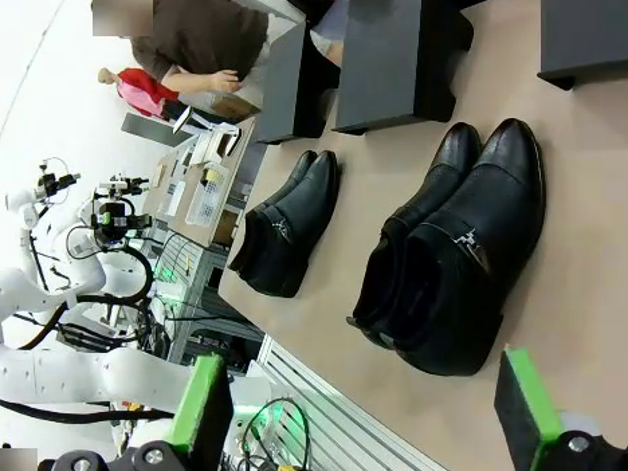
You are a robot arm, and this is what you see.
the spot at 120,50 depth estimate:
442.0 cm
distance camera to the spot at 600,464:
8.6 cm
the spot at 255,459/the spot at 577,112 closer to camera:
the spot at 577,112
